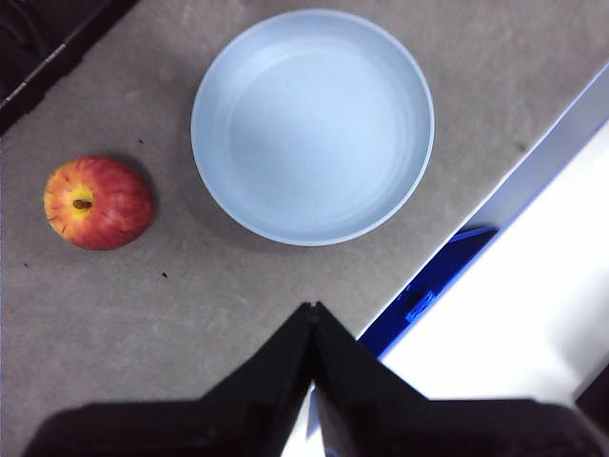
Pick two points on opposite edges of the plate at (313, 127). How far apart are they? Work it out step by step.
True span ≈ 19.8 cm
Opposite edges: (190, 128), (434, 128)
Span in pixels = 434 − 190 = 244 px
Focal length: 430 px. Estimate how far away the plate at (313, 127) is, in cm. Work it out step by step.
Distance = focal length × true span ÷ span in pixels = 430 × 19.8 ÷ 244 = 34.9 cm
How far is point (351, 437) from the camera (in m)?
0.072
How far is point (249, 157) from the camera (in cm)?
36.8
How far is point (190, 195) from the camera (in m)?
0.377
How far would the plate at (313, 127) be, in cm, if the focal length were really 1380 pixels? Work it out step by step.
Distance = focal length × true span ÷ span in pixels = 1380 × 19.8 ÷ 244 = 112.0 cm
